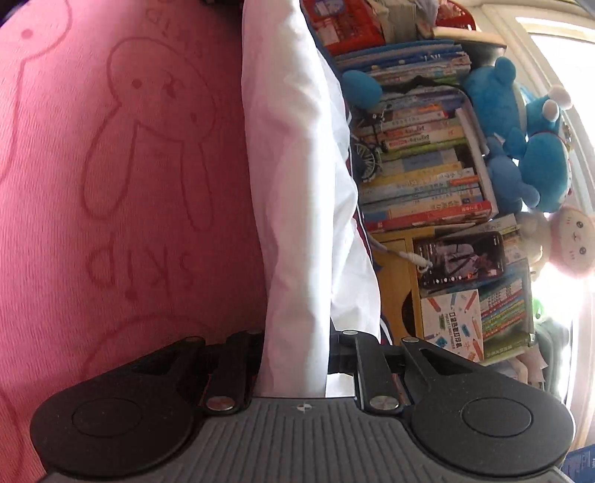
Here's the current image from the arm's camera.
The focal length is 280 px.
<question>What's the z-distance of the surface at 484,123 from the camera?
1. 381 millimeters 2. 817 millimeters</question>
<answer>1.</answer>
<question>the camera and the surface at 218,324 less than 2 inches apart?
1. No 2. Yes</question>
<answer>1.</answer>
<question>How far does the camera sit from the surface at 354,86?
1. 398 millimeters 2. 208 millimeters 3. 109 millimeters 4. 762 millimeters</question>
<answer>1.</answer>
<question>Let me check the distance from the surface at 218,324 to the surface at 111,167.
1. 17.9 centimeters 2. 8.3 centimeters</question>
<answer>2.</answer>
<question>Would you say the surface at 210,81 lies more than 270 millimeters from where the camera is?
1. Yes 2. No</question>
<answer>2.</answer>
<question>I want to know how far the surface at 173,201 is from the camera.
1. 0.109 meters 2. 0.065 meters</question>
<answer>1.</answer>
